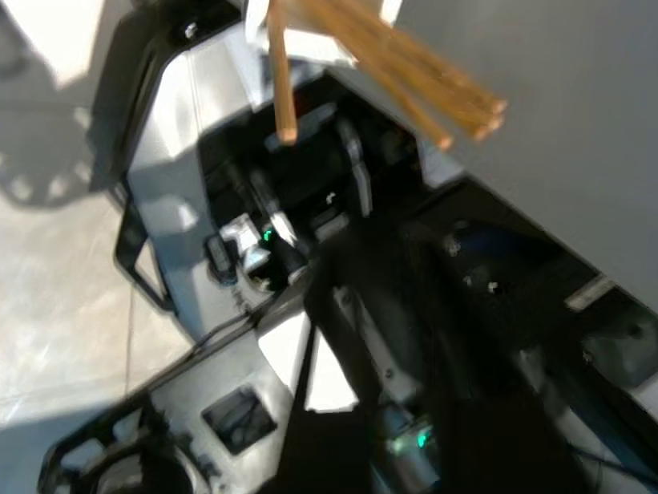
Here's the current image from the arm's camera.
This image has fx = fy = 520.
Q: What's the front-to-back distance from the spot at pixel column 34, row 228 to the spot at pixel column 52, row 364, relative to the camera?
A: 16.9 cm
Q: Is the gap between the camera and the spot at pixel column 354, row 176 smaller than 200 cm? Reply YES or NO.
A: YES
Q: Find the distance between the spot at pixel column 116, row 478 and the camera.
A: 41.7 cm
